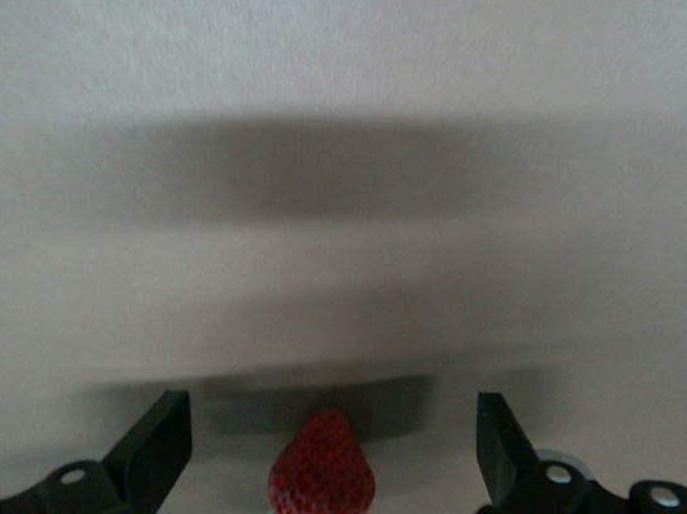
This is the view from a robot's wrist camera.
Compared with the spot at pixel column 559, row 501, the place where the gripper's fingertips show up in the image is higher.
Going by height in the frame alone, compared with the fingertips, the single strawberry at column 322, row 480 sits lower.
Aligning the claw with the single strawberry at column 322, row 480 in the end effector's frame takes 0.2 cm left and 1.1 cm down.
